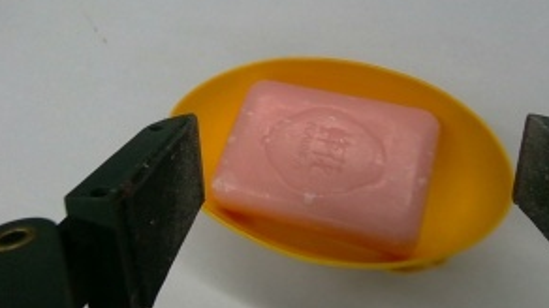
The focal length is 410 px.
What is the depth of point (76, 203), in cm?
6.3
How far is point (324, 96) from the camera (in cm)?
15.6
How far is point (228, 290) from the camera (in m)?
0.18
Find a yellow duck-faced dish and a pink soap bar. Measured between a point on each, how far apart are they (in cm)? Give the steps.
Yellow duck-faced dish: at (467, 205), depth ≈ 14.4 cm
Pink soap bar: at (329, 153), depth ≈ 14.6 cm
Offset across the image ≈ 5.2 cm
Depth offset = 14.6 − 14.4 = 0.2 cm
Distance = √(offset across the image² + depth offset²) = √(5.2² + 0.2²) = 5.2 cm
